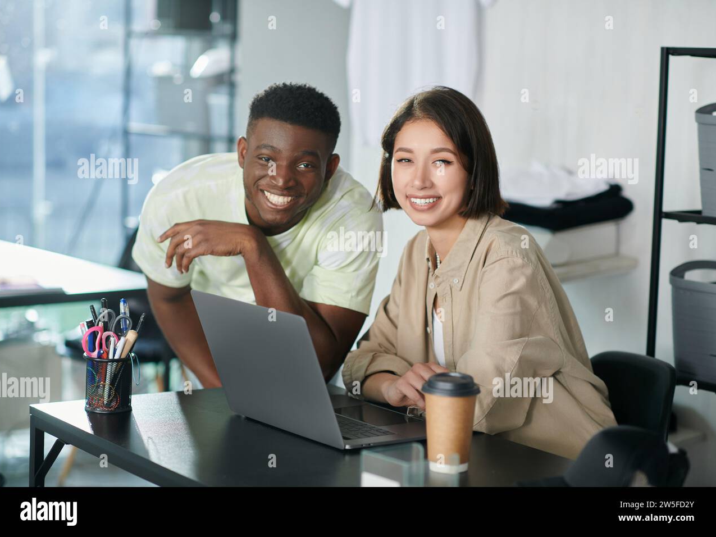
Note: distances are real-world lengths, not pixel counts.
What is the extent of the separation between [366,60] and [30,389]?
1.74 m

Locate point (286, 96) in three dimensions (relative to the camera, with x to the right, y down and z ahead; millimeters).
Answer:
(-159, -380, 1964)

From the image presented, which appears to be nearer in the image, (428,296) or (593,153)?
(428,296)

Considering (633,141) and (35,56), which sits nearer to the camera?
(633,141)

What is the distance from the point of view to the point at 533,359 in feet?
5.08

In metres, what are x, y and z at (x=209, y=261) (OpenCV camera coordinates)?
(-0.36, -0.02, 2.16)

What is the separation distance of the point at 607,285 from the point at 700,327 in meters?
0.64

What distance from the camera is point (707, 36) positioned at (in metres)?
2.62

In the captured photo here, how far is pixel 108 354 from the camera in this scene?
1594mm

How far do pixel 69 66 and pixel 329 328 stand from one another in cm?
278

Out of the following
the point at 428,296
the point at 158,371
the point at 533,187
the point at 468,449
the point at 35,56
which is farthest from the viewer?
the point at 35,56

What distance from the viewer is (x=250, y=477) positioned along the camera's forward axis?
126 centimetres

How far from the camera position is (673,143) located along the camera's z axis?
2.70 metres

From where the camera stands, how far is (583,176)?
2905 mm

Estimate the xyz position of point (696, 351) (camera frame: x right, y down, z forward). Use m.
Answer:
(0.87, 0.21, 2.28)

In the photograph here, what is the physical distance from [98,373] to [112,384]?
31 mm

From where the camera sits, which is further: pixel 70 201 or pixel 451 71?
pixel 70 201

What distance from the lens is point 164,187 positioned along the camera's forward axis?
7.12 feet

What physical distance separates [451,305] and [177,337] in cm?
89

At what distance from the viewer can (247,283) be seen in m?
2.18

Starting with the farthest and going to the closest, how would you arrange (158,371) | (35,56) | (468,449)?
(35,56)
(158,371)
(468,449)

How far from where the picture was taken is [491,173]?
1709mm
